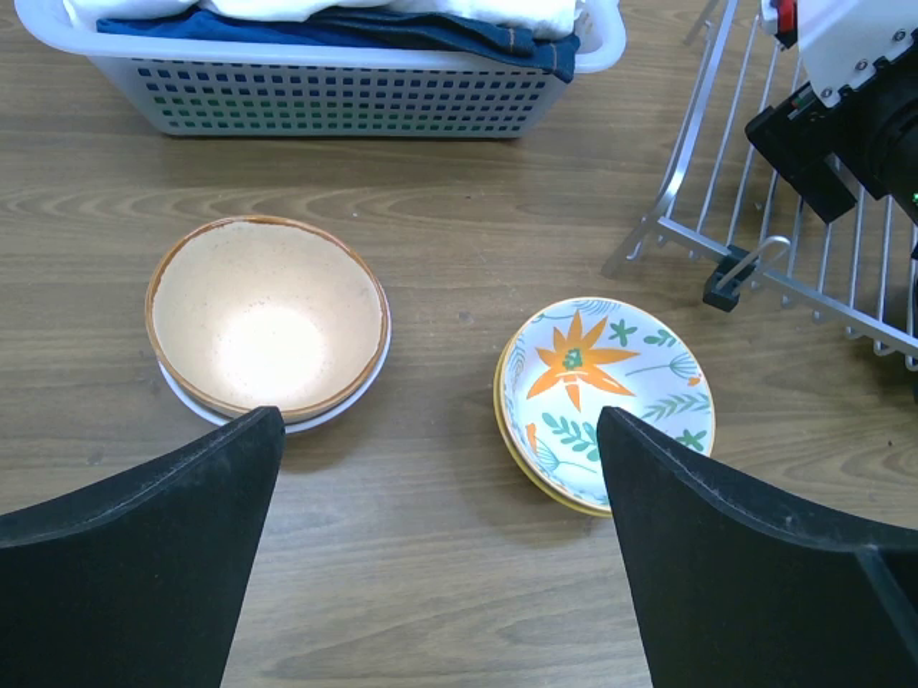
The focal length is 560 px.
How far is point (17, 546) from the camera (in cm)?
6.3
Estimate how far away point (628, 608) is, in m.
0.321
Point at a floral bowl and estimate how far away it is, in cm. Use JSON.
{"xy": [588, 354], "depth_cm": 34.6}
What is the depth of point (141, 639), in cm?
8.6
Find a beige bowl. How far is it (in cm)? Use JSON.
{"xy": [268, 316], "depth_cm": 32.1}
